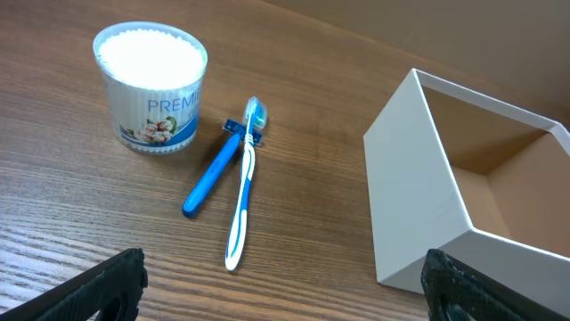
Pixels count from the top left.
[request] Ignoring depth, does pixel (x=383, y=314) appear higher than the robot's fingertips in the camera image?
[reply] No.
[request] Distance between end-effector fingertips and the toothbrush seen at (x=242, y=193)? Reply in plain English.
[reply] I'd put it at 15.7cm.
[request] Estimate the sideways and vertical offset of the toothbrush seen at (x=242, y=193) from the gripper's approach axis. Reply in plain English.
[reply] Move 3.7cm to the left and 6.1cm down.
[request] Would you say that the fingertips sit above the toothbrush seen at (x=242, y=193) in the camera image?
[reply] No.
